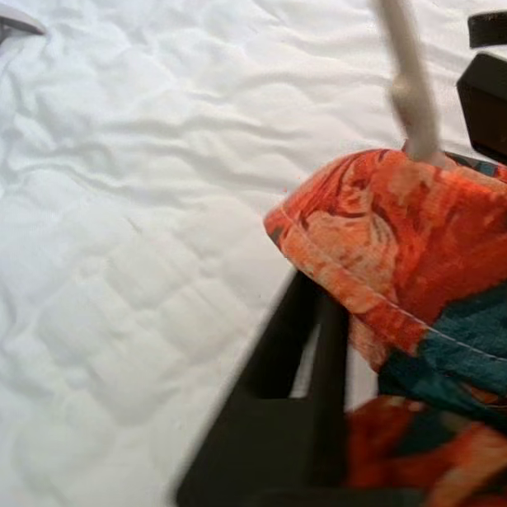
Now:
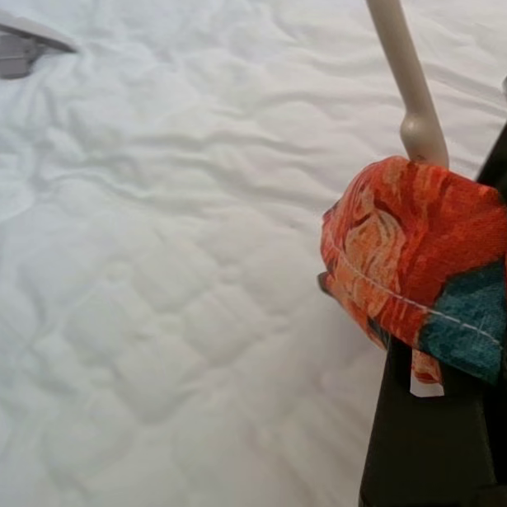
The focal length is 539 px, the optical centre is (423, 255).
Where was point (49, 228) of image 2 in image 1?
[18, 222]
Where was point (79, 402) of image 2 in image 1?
[54, 404]
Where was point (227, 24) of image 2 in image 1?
[203, 2]
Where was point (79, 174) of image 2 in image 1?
[49, 164]
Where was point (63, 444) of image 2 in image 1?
[37, 449]
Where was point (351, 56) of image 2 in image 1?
[334, 34]
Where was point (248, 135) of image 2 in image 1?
[226, 120]
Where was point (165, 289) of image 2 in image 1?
[142, 284]
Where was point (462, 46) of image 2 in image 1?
[450, 22]
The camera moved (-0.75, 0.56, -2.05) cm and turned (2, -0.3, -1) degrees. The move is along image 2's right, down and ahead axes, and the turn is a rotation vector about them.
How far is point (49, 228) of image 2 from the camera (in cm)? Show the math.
Same point in image 1: (18, 222)
Lens distortion: too large to triangulate
Depth ~ 48.8 cm
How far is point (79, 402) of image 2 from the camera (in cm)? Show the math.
Same point in image 1: (54, 404)
Lens distortion: too large to triangulate
Depth ~ 41.7 cm
